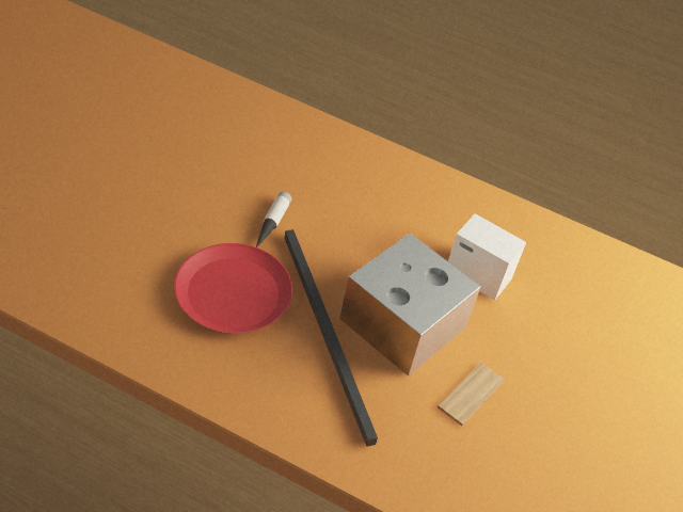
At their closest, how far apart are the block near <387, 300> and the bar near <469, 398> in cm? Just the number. 4.3
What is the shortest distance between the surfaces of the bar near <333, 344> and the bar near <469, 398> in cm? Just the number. 8.0
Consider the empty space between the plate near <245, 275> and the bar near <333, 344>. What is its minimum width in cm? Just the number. 1.5
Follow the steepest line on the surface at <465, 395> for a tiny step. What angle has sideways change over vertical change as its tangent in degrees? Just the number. 90
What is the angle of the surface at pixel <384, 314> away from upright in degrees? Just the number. 1
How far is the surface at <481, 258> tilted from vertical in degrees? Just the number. 0
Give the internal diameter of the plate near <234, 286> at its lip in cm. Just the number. 12.8
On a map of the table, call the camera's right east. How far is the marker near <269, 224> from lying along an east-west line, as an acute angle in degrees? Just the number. 71
